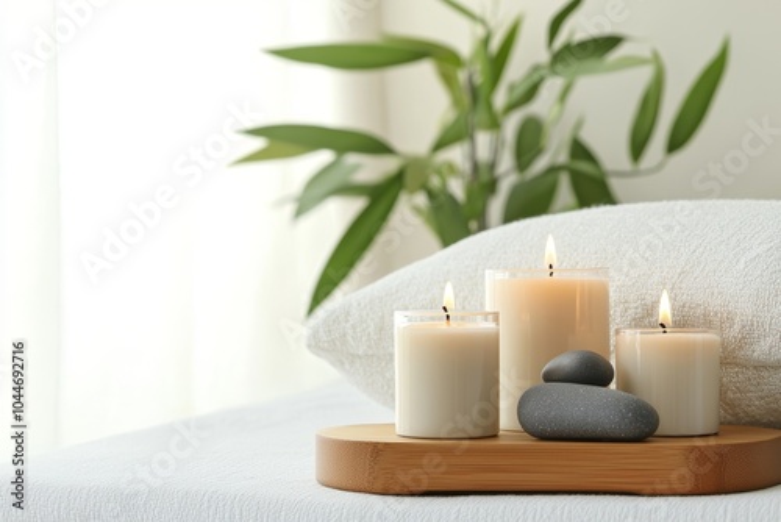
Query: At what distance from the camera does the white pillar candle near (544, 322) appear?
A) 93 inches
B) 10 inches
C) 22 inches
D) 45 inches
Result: D
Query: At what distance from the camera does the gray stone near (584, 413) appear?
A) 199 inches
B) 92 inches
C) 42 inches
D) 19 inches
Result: C
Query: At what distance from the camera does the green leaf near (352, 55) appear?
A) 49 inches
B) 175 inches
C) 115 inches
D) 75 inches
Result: D
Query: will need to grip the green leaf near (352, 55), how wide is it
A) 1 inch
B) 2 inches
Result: A
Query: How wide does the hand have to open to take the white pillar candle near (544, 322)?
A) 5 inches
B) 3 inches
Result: B
